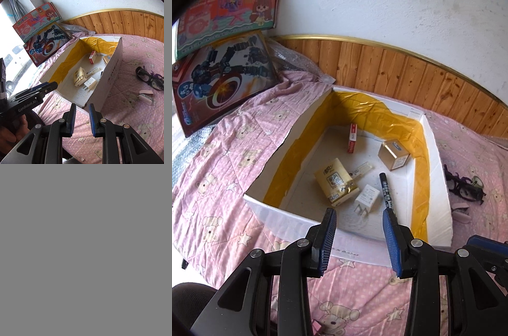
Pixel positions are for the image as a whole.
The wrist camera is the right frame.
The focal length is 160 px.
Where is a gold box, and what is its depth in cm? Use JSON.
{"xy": [393, 155], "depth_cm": 32.3}
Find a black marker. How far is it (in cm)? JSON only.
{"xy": [387, 191], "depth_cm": 30.1}
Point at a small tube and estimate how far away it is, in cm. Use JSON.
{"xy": [363, 169], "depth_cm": 33.3}
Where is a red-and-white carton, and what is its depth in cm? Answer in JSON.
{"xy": [352, 141], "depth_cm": 33.9}
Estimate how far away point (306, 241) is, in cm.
7.8
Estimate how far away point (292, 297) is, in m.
0.042
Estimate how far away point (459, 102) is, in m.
0.567
